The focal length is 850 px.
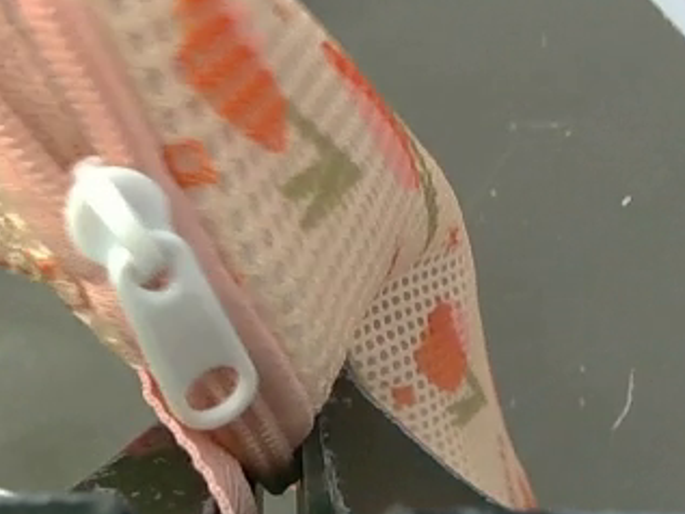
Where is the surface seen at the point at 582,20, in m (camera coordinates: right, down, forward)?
(0.180, -0.179, 0.637)

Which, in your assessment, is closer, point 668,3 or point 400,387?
point 400,387

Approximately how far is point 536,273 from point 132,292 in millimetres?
514

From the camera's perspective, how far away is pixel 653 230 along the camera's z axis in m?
0.580

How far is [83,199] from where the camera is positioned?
0.074 m

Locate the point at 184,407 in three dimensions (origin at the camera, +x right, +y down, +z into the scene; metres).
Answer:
(-0.016, 0.015, 0.084)

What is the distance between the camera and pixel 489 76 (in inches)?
24.33

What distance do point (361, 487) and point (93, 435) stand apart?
480 millimetres

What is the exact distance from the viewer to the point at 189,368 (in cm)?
8.2

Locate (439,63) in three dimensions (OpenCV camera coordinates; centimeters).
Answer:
(7.1, -14.2, 62.1)

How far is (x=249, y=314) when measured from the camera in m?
0.085

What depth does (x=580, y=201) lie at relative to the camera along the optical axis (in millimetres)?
585

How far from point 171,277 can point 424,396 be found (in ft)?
0.231

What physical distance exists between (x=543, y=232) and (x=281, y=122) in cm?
50.5

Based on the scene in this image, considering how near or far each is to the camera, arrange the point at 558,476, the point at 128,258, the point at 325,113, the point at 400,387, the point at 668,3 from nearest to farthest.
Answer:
1. the point at 128,258
2. the point at 325,113
3. the point at 400,387
4. the point at 558,476
5. the point at 668,3

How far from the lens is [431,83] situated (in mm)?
615

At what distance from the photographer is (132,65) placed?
0.244 ft

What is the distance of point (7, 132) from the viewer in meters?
0.076

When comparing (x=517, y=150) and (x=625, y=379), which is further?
(x=517, y=150)

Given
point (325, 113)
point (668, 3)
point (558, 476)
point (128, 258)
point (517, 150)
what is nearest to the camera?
point (128, 258)

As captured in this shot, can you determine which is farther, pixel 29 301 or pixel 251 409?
pixel 29 301

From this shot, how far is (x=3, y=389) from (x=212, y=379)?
0.496m

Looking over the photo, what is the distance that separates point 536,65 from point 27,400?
1.389 ft
